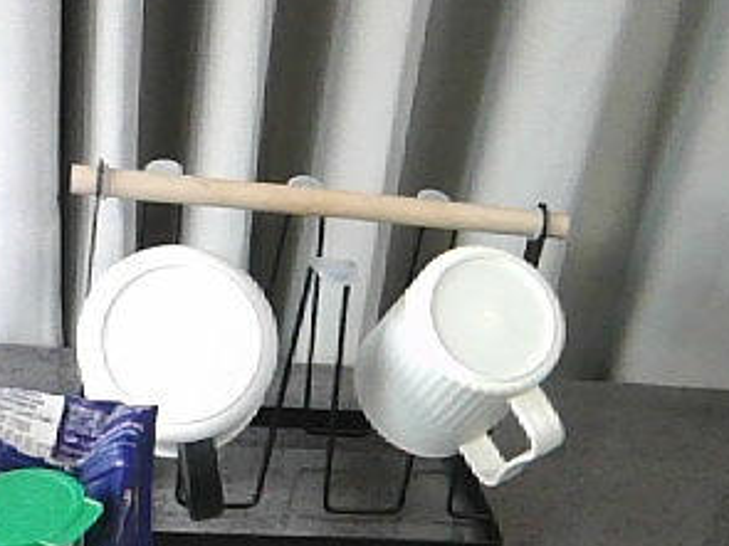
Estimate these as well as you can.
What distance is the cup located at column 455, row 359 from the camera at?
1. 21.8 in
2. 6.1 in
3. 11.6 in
1. 21.8 in
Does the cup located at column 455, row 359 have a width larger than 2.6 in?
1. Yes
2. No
1. Yes
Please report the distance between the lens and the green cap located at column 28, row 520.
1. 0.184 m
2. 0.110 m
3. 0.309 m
3. 0.309 m
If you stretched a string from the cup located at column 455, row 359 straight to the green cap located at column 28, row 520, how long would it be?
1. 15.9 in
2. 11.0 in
2. 11.0 in
